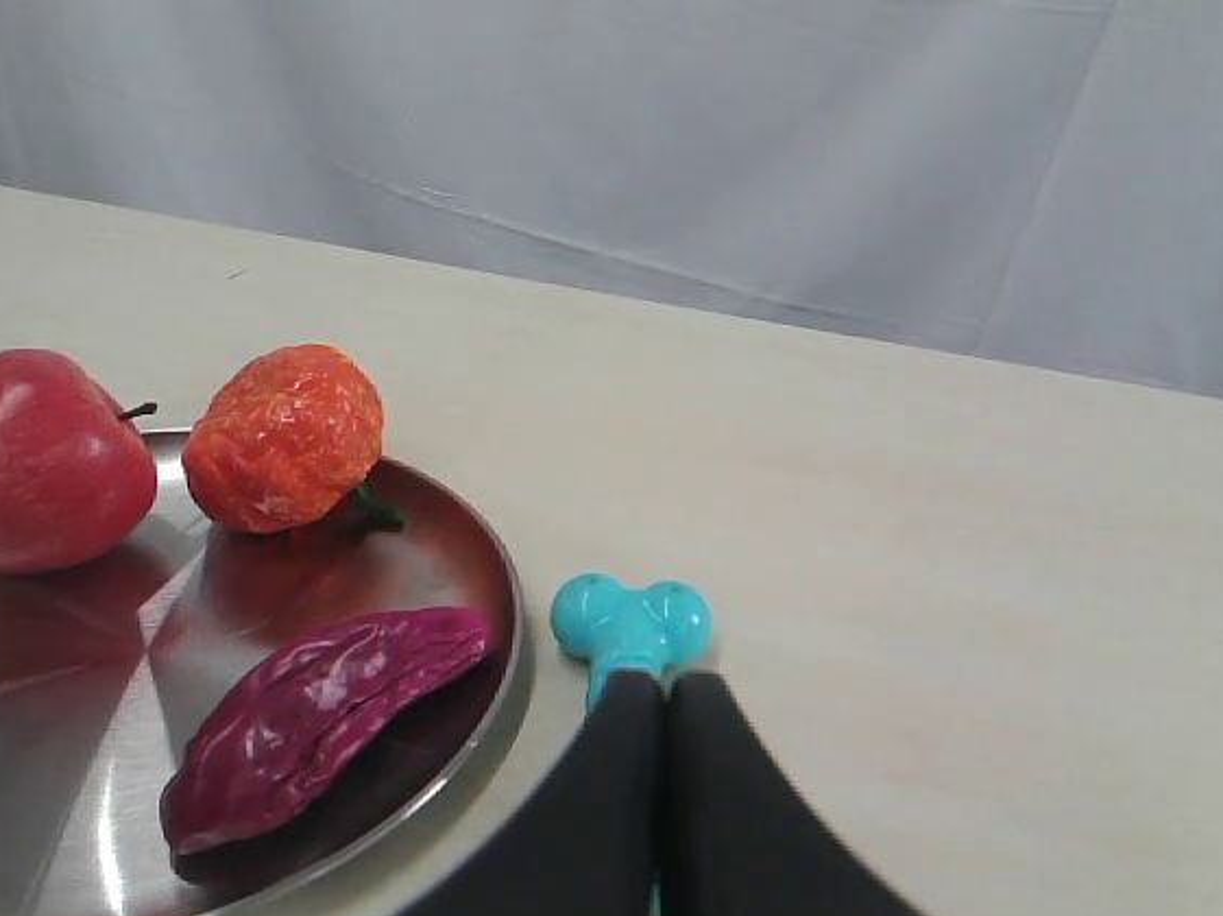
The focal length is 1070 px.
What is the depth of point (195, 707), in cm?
35.8
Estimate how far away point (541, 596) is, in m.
0.427
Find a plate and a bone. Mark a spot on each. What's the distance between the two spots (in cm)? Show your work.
Plate: at (55, 744), depth ≈ 33.9 cm
Bone: at (633, 622), depth ≈ 38.1 cm
Offset in the image plane ≈ 18.3 cm
Depth offset = 38.1 − 33.9 = 4.2 cm
Distance = √(offset in the image plane² + depth offset²) = √(18.3² + 4.2²) = 18.8 cm
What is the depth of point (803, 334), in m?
0.672
